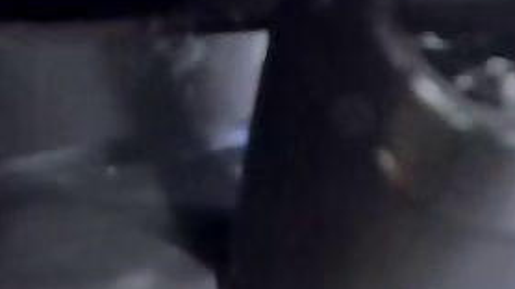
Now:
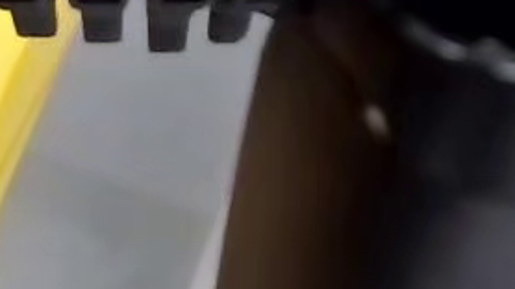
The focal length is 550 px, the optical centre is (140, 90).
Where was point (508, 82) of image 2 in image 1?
on the gripper
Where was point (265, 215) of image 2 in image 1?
on the gripper
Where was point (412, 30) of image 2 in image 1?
on the gripper
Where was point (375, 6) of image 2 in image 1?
on the gripper
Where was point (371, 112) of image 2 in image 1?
on the gripper
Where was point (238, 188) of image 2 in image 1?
on the gripper
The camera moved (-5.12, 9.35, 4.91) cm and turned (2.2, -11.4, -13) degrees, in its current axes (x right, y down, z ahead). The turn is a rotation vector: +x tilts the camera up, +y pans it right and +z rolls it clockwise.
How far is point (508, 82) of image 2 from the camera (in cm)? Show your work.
Match in image 1: it moves with the camera, so can't triangulate
Depth by eye: about 4.2 cm
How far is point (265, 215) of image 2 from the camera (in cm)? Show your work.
Match in image 1: it moves with the camera, so can't triangulate
Depth by eye: about 6.2 cm
